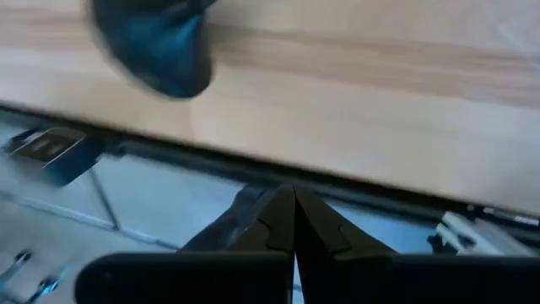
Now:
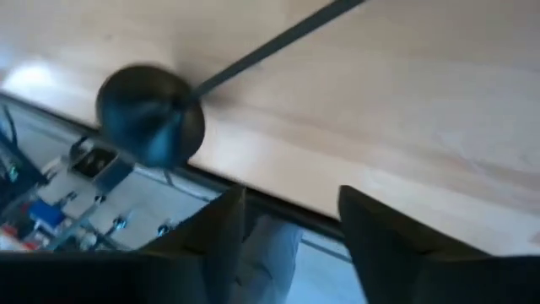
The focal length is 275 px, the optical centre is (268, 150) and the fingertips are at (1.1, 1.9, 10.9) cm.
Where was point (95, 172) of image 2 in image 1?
[49, 157]
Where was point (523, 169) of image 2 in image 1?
out of view
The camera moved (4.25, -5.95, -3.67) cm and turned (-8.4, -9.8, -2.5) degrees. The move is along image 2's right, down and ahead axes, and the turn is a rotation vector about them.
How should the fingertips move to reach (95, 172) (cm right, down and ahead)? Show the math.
Same point in image 1: (49, 157)
Lens distortion: small
Corrected for the turn = (49, 157) rotated by (8.4, 9.8, 2.5) degrees = (117, 110)
Parallax in y = 110 - 172 = -62 px
Pixels from centre = 110 - 150 = -40 px
Depth = (focal length * move down - pixels from centre * move ahead) / parallax = (275 * (-5.95) - (-40) * (-3.67)) / (-62) = (-1636.25 - 146.8) / (-62) = -1783.05 / (-62) = 28.8 cm
Right of the camera ≈ -18.3 cm
Down from the camera ≈ 2.4 cm
Offset = (right, down, depth) - fingertips = (-18.3, 2.4, 28.8) - (1.1, 1.9, 10.9) = (-19.4, 0.5, 17.9) cm
Would the fingertips close on that exact spot? no
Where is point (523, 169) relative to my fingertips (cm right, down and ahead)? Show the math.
Same point in image 1: out of view, so can't triangulate
Depth ≈ 12.3 cm
Right of the camera = (x - centre x) * depth / focal length = (523 - 268) * 12.3 / 275 = 11.4 cm
Down from the camera = (y - centre y) * depth / focal length = (169 - 150) * 12.3 / 275 = 0.8 cm
Offset = (right, down, depth) - fingertips = (11.4, 0.8, 12.3) - (1.1, 1.9, 10.9) = (10.3, -1.1, 1.4) cm
Would the fingertips close on that exact spot? no
